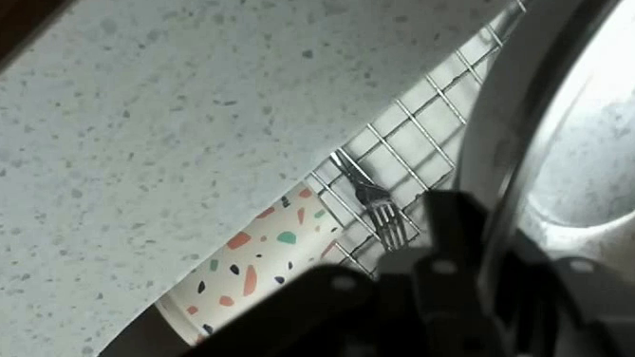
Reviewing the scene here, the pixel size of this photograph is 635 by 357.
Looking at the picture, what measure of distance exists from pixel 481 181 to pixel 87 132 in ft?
0.467

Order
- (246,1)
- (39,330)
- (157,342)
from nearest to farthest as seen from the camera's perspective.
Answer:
1. (246,1)
2. (39,330)
3. (157,342)

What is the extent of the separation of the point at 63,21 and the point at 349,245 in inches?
14.54

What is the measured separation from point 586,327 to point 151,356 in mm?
387

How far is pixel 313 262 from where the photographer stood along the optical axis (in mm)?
464

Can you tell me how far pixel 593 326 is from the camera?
10.2 centimetres

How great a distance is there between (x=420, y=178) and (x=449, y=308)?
16.82 inches

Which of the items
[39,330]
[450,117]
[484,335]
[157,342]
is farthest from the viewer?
[450,117]

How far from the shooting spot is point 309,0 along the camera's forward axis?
22.8 centimetres

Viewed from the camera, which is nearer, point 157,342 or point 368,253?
point 157,342

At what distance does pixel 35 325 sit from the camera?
271mm

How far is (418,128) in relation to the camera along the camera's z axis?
1.683ft

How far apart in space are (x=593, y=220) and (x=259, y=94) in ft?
0.391

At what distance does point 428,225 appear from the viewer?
14.8 centimetres

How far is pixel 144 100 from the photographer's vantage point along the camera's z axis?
0.235m

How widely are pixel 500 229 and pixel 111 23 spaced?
144 millimetres

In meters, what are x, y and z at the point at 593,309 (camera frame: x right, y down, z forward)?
(0.045, 0.021, 0.112)

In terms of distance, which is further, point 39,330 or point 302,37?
point 39,330

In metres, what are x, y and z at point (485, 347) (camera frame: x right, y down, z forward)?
(0.023, 0.023, 0.097)

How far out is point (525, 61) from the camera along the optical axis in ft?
0.504

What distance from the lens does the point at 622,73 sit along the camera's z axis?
0.204m

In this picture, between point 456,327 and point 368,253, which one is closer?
point 456,327

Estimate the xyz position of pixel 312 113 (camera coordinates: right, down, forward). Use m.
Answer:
(-0.002, -0.023, 0.247)
